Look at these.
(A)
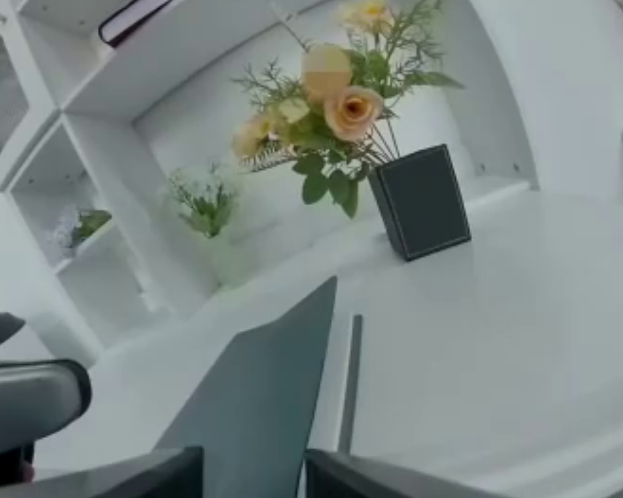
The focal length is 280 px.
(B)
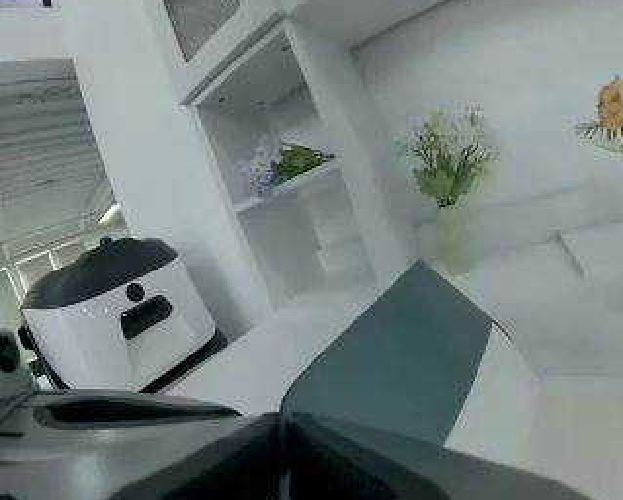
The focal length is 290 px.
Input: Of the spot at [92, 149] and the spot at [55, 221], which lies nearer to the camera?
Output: The spot at [92, 149].
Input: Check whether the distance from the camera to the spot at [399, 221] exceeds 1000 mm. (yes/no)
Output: No.
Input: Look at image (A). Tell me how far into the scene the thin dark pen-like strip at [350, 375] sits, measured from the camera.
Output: About 194 mm.
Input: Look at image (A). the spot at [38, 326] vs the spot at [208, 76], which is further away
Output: The spot at [38, 326].
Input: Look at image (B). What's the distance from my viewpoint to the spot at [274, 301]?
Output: About 641 mm.
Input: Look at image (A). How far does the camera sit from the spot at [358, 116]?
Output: About 216 mm.
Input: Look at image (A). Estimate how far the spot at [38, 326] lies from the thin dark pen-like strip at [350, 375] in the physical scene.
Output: About 1416 mm.
